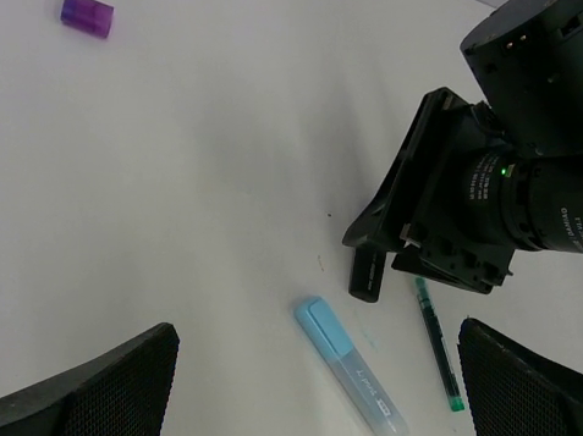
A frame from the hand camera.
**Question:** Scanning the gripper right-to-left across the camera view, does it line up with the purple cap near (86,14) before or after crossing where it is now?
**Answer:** after

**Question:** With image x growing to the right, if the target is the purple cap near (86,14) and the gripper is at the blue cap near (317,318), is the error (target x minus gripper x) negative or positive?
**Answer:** negative

